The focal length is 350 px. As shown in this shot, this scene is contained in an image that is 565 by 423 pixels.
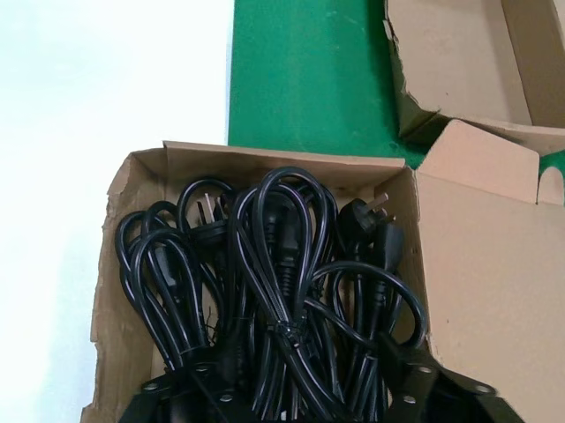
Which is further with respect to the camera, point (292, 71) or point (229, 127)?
point (292, 71)

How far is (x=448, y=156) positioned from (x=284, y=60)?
6.79 inches

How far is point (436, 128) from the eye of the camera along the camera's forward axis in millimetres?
308

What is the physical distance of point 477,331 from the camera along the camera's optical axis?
25.9cm

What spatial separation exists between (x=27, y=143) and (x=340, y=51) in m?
0.287

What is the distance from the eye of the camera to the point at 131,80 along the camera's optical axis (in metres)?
0.284

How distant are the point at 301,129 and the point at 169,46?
136 millimetres

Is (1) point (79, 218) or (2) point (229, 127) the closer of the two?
(1) point (79, 218)

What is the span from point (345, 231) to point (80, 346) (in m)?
0.200

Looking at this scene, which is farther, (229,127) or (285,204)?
(229,127)

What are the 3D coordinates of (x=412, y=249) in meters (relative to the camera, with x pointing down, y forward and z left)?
(0.027, 0.255, -0.095)

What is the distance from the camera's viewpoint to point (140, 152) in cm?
22.0

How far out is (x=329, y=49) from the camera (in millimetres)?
345

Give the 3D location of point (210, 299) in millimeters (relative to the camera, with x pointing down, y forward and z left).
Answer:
(62, 248, 53)

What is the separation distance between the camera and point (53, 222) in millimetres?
242

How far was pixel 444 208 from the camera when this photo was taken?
273mm

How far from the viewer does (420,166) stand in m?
0.267

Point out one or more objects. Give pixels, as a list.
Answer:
- cords [274, 292]
